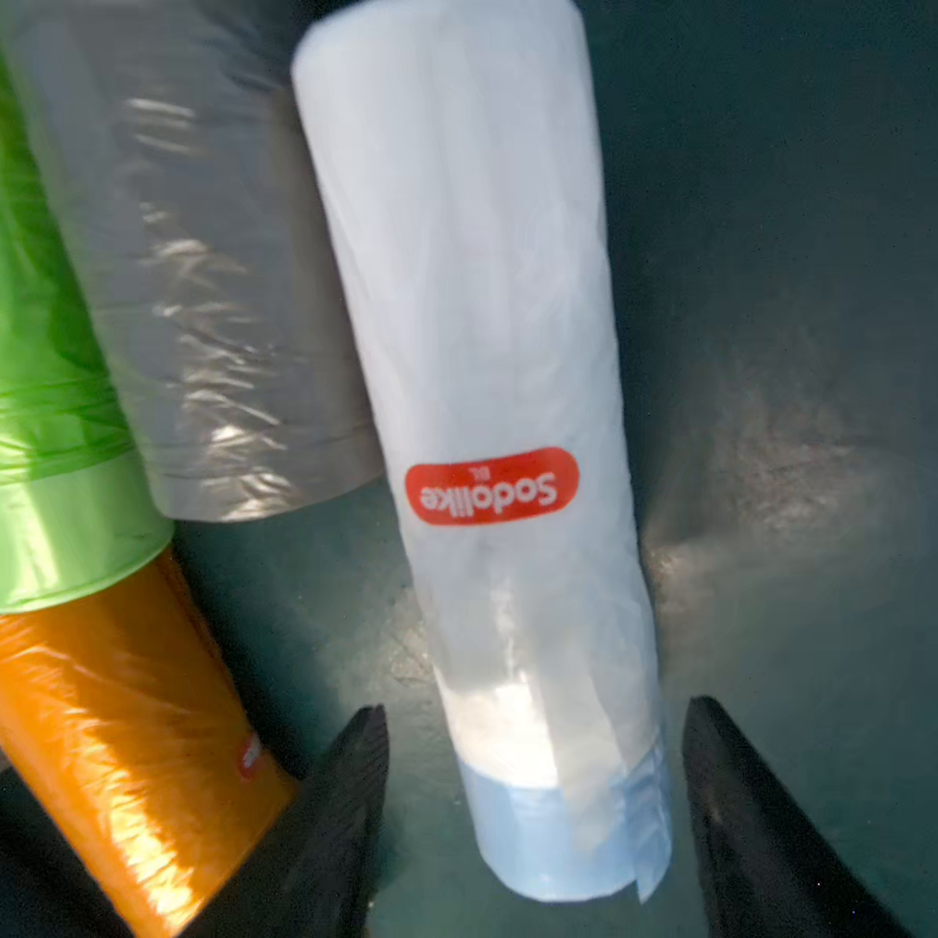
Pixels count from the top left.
Q1. If someone behind the camera can't find the grey roll at pixel (152, 86), should I say check to the left or right of the white roll at pixel (444, 92)? Return JSON.
A1. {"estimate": "left"}

Q2. Would turning the camera to the left make the orange roll at pixel (94, 682) drift toward the edge of the frame? Return JSON.
A2. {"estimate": "no"}

Q3. Trimming a strip off just one side edge, which side, right or left, would you crop to cut out the white roll at pixel (444, 92) but keep the grey roll at pixel (152, 86)? Return JSON.
A3. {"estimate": "right"}

Q4. Would the grey roll at pixel (152, 86) need a longer hook than the orange roll at pixel (94, 682) to pull it in to the camera? Return JSON.
A4. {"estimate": "no"}

Q5. For the grey roll at pixel (152, 86) and the orange roll at pixel (94, 682) to be equally far from the camera by moving only the orange roll at pixel (94, 682), should the orange roll at pixel (94, 682) go away from the camera or toward the camera? Return JSON.
A5. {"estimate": "toward the camera"}

